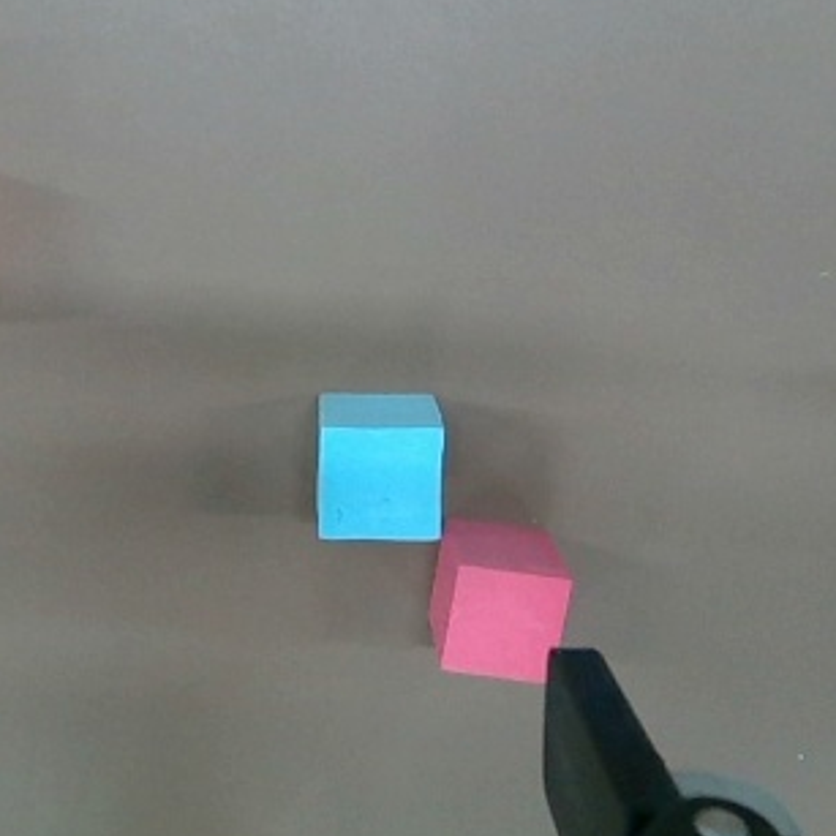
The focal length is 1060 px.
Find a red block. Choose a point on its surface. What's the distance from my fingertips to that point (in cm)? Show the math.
Where the fingertips would meet: at (239, 672), depth ≈ 16.4 cm
Red block: at (499, 600), depth ≈ 52.8 cm
Forward = object depth − fingertip depth = 52.8 − 16.4 = 36.4 cm
Right of the fingertips ≈ 10.8 cm
Down from the fingertips ≈ 10.2 cm
Total distance = √(forward² + right² + down²) = √(36.4² + 10.8² + 10.2²) = 39.3 cm
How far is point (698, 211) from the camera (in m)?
0.554
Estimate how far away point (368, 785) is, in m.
0.616
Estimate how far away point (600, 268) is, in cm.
55.9
